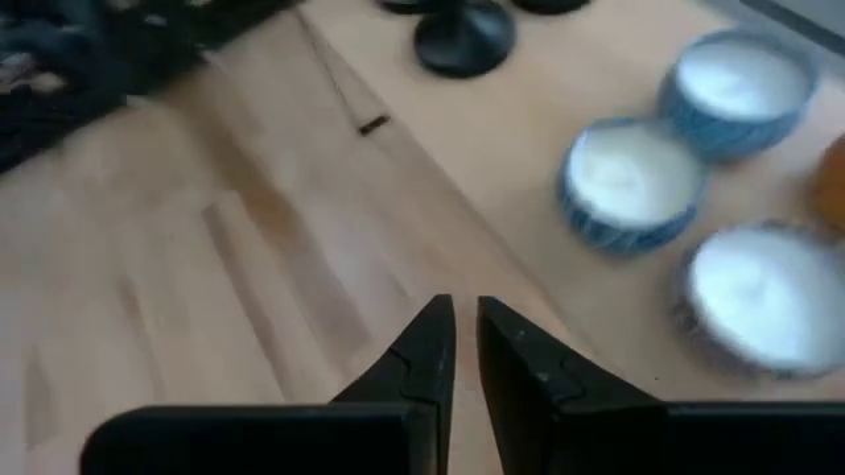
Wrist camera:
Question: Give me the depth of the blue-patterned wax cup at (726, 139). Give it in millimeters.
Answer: I'd say 193 millimeters.

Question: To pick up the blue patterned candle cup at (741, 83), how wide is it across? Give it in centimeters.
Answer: Something like 6.3 centimeters.

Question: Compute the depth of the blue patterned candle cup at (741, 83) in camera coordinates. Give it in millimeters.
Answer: It's roughly 202 millimeters from the lens.

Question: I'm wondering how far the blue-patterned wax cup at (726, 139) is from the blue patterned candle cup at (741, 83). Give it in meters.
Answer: They're about 0.033 meters apart.

